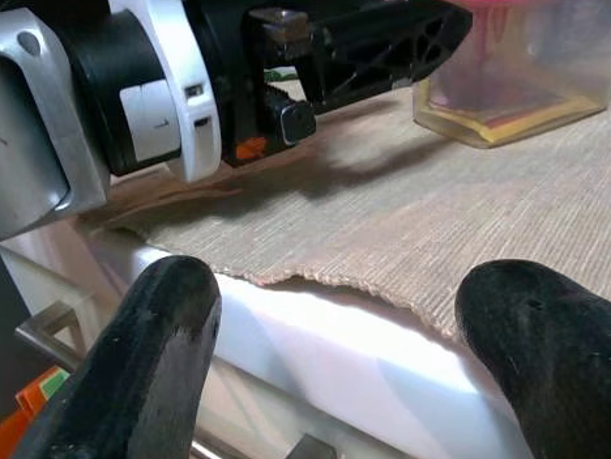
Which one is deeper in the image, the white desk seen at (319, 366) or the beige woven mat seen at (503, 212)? beige woven mat
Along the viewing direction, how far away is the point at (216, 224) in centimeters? 20.2
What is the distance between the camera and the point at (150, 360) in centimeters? 6.7
